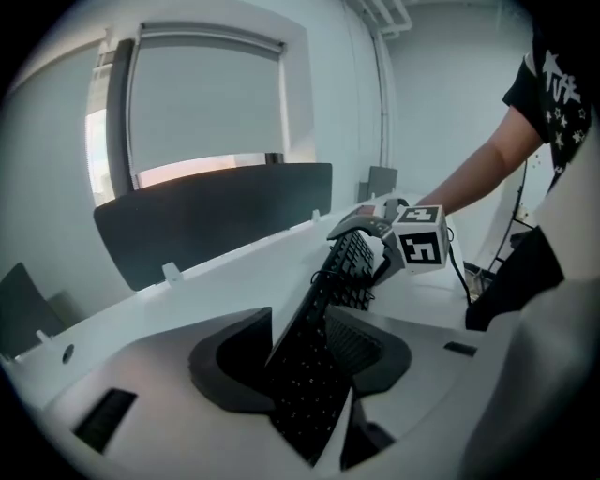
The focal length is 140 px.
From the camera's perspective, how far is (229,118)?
0.450m

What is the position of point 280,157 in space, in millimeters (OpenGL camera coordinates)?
(-108, 466, -726)

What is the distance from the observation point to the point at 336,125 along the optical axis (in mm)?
617

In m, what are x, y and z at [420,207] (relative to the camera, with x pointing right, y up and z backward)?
(0.161, 0.043, -0.154)

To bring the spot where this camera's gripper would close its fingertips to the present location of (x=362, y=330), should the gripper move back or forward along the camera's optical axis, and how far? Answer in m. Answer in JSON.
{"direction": "back", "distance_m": 0.049}

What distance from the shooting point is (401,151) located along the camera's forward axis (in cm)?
121.0

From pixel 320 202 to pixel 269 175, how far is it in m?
0.268

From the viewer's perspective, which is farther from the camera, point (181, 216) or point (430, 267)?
point (181, 216)

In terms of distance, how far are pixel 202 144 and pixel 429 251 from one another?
0.724 metres

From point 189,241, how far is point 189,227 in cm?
3.7

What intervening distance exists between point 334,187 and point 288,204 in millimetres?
397

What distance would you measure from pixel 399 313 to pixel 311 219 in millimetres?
466

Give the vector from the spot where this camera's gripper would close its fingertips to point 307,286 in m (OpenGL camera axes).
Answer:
(0.009, -0.046, -0.181)

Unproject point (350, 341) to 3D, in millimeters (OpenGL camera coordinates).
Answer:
(29, -59, -69)

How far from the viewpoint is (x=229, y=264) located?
364 mm

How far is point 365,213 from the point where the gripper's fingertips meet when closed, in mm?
182

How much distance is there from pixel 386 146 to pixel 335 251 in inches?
59.95

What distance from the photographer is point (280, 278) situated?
31.4 centimetres

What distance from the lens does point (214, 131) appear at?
435 millimetres

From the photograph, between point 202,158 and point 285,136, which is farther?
point 285,136

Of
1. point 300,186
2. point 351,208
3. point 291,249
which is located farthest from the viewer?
point 351,208

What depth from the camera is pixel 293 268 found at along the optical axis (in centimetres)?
34.6

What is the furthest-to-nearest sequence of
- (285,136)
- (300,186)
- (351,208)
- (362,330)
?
(351,208) → (285,136) → (300,186) → (362,330)

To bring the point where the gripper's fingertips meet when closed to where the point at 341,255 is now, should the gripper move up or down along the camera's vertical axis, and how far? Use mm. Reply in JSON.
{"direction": "up", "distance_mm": 25}

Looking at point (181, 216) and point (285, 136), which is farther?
point (285, 136)

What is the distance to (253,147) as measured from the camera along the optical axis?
0.575 metres

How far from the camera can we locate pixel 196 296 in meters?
0.262
